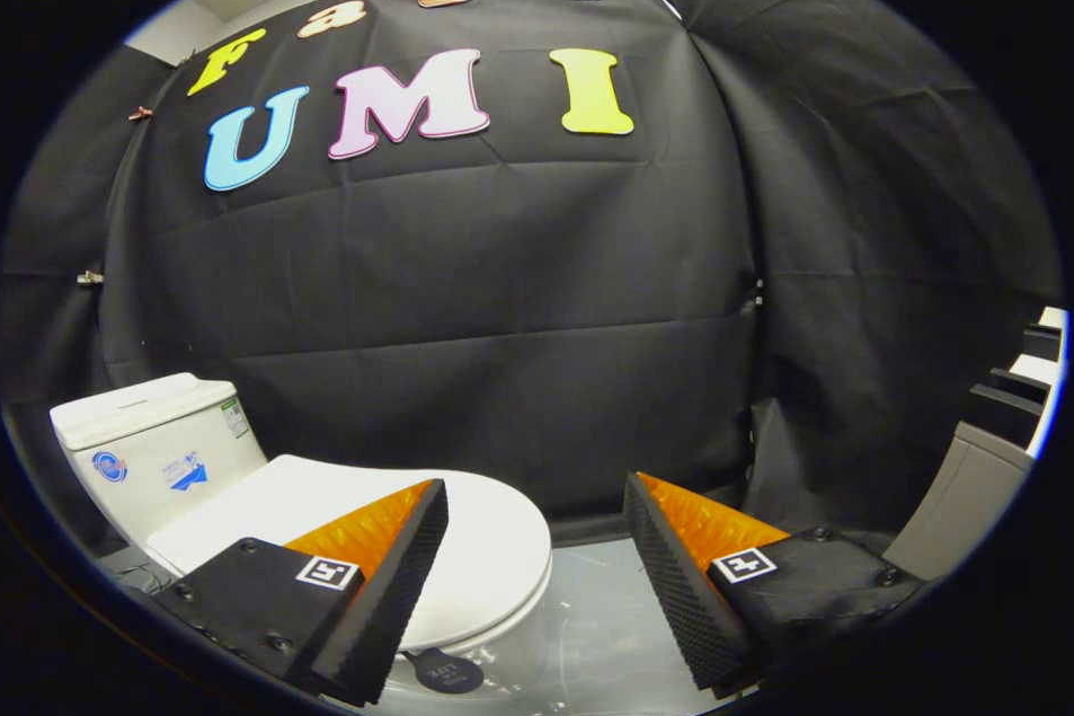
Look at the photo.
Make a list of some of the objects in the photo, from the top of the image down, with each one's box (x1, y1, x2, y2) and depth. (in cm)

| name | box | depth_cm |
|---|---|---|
| pink letter M | [328, 48, 489, 160] | 64.9 |
| yellow letter I | [549, 48, 633, 135] | 69.5 |

